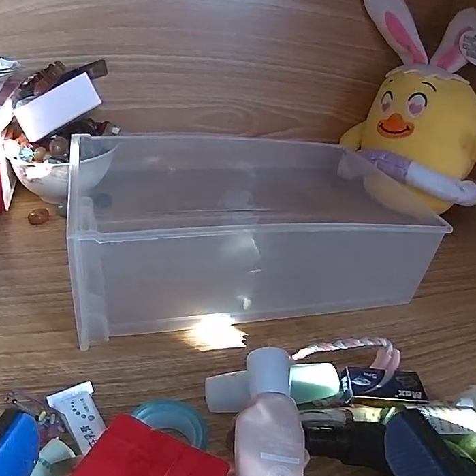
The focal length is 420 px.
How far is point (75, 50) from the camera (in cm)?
35.2
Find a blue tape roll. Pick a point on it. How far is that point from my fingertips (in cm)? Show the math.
Where the fingertips would meet: at (210, 402), depth ≈ 13.1 cm
Blue tape roll: at (165, 414), depth ≈ 19.3 cm
Forward = object depth - fingertip depth = 19.3 - 13.1 = 6.2 cm
Right of the fingertips ≈ -2.2 cm
Down from the fingertips ≈ 2.3 cm
Straight-line distance = √(forward² + right² + down²) = √(6.2² + (-2.2)² + 2.3²) = 7.0 cm
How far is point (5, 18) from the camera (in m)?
0.31
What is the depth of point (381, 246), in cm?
25.7
